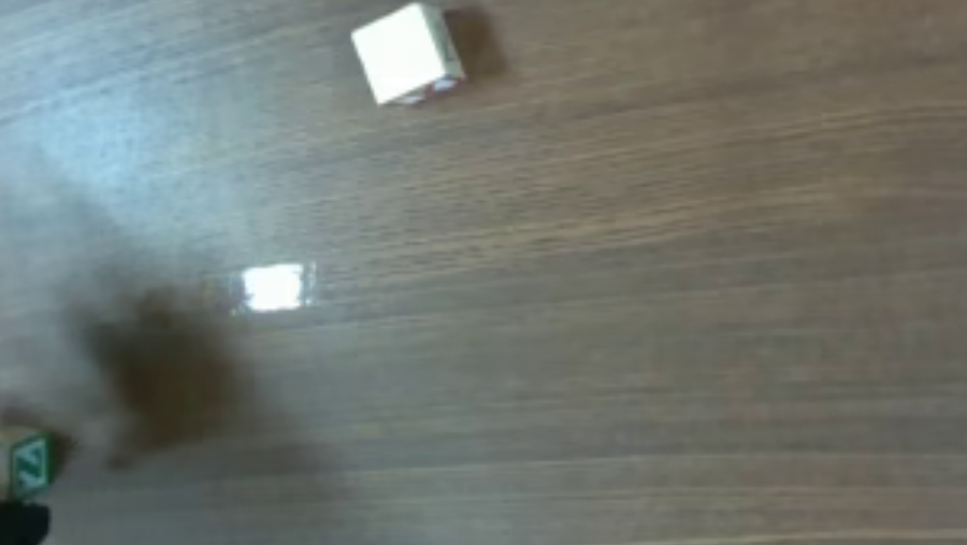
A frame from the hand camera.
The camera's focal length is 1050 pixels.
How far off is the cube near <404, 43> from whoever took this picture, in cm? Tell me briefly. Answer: Depth: 40.4 cm.
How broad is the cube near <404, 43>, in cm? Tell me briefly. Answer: Roughly 3.5 cm.
